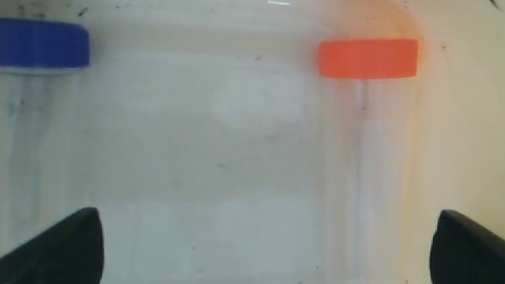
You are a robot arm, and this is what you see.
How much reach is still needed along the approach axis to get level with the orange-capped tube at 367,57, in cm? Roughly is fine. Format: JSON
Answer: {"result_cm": 5}
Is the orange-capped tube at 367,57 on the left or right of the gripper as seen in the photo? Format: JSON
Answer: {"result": "right"}
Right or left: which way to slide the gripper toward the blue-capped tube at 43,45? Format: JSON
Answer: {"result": "left"}
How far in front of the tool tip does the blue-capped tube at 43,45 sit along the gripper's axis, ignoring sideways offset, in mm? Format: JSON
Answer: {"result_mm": 32}
